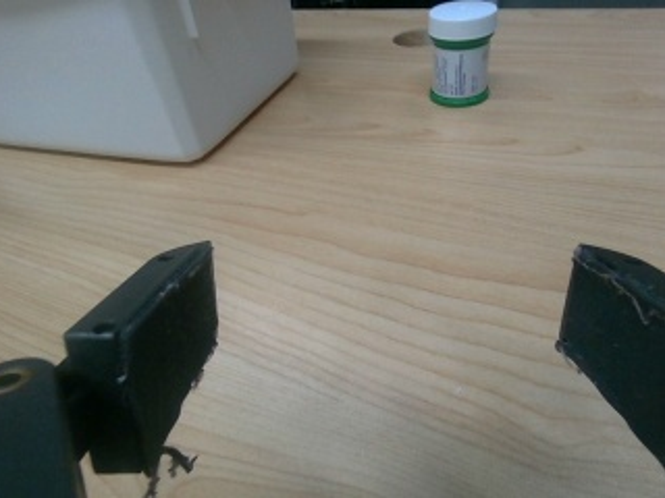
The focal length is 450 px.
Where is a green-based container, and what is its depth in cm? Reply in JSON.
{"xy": [462, 21], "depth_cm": 25.8}
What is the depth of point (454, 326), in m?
0.166
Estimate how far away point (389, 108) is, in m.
0.304
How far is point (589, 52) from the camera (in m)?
0.334
